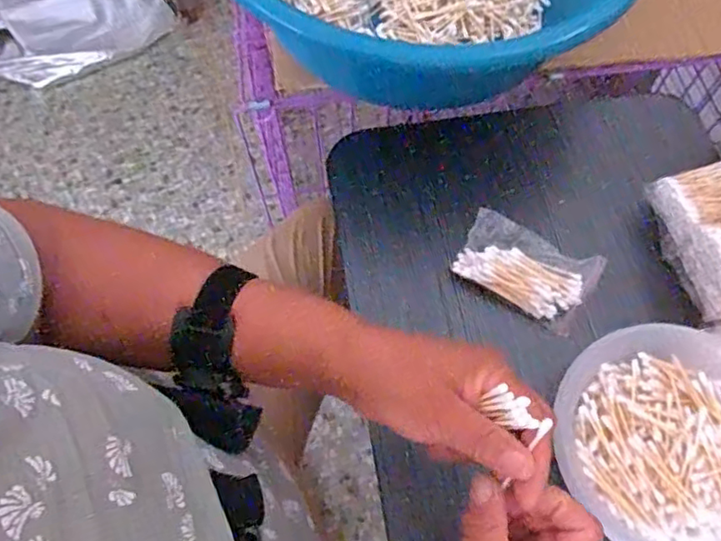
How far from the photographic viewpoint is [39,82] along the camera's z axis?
47.61 inches

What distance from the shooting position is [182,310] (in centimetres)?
35.2

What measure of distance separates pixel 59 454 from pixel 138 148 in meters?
1.053

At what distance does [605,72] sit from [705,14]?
0.323 meters

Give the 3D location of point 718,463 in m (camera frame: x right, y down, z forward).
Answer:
(0.255, 0.137, 0.411)

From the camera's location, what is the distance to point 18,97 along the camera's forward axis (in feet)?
3.979

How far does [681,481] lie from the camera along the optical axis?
1.331 ft

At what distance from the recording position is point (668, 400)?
44.2 centimetres

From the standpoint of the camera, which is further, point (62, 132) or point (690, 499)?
point (62, 132)

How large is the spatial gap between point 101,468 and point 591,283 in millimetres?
401

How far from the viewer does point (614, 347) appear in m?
0.445

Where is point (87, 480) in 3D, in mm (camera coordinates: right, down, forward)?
(-105, 82, 237)

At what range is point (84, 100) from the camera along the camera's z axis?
1209mm

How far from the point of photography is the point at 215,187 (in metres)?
1.153

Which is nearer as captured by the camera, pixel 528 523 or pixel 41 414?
pixel 41 414

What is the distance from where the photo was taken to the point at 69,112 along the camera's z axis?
121.3 cm

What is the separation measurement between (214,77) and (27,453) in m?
1.139

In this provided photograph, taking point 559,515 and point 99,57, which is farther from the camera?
point 99,57

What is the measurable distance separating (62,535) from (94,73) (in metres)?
1.170

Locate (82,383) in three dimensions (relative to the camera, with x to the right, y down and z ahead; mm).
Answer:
(-119, 48, 263)

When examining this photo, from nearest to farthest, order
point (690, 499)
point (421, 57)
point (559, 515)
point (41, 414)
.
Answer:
1. point (41, 414)
2. point (559, 515)
3. point (690, 499)
4. point (421, 57)

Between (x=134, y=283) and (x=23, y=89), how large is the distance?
106.0 centimetres

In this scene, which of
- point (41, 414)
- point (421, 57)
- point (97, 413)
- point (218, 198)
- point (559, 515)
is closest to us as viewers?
point (41, 414)
